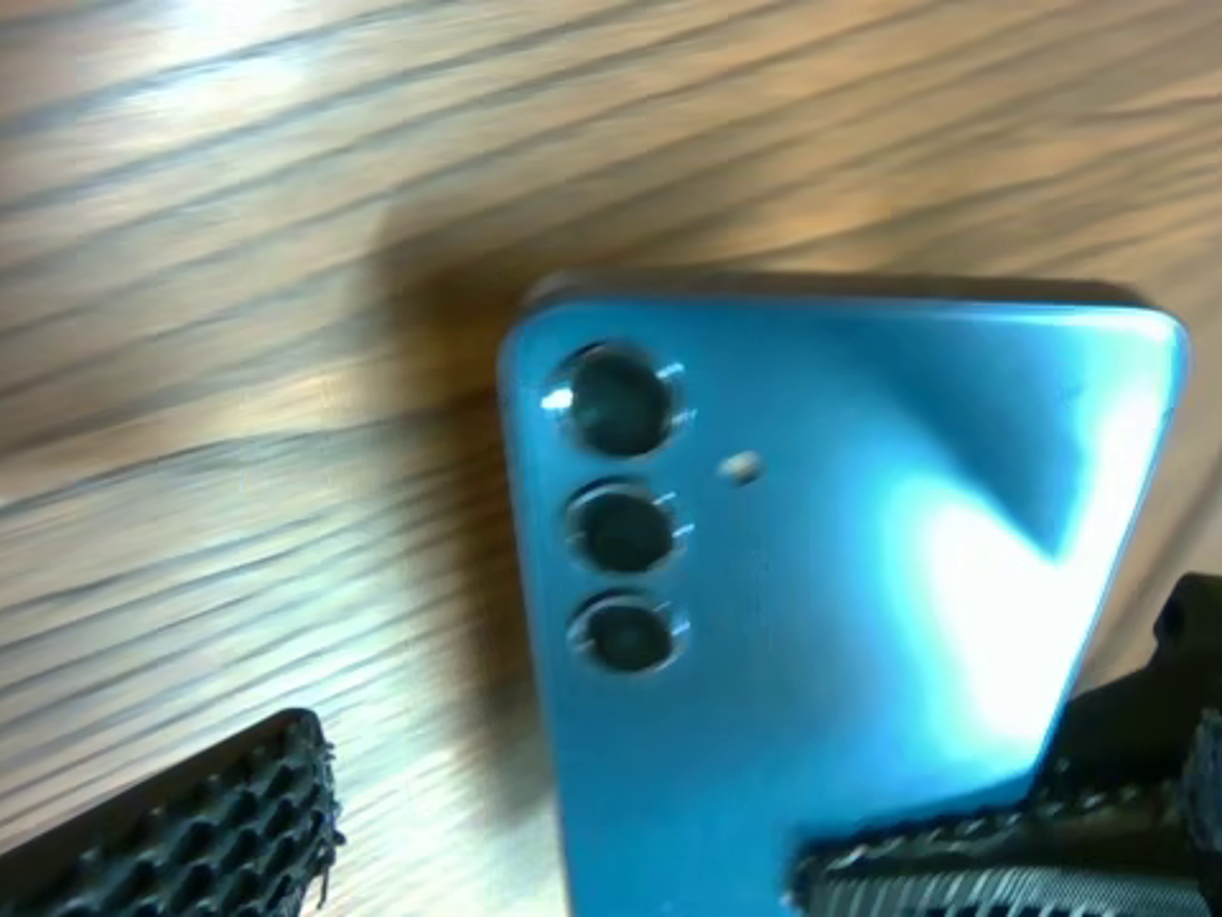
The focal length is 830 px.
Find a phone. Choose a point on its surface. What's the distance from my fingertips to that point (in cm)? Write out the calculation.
Where the fingertips would meet: pixel (722, 753), depth ≈ 9.5 cm
Phone: pixel (833, 457), depth ≈ 9.6 cm
Ahead = object depth - fingertip depth = 9.6 - 9.5 = 0.1 cm
Right of the fingertips ≈ 1.3 cm
Down from the fingertips ≈ -3.4 cm
Distance = sqrt(ahead^2 + right^2 + down^2) = sqrt(0.1^2 + 1.3^2 + (-3.4)^2) = 3.6 cm
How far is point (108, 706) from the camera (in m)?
0.117
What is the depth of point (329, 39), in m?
0.099
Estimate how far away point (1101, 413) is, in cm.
9.4
